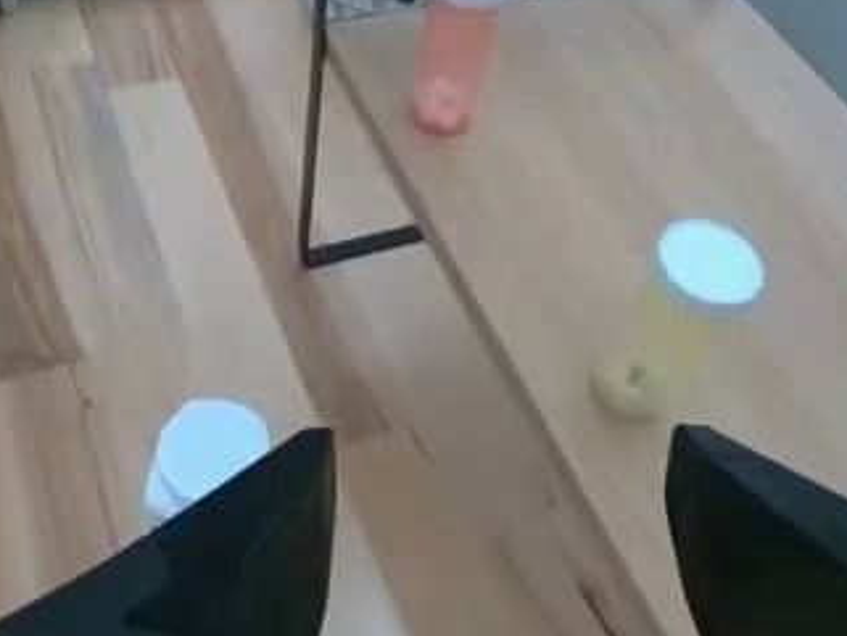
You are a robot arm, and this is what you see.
Input: Is the yellow bottle located at x=679, y=315 beyond where the jaws end up after a 0.068 meters advance along their pointing direction?
Output: Yes.
Input: Would lining up on the yellow bottle located at x=679, y=315 mean heading right?
Output: Yes.
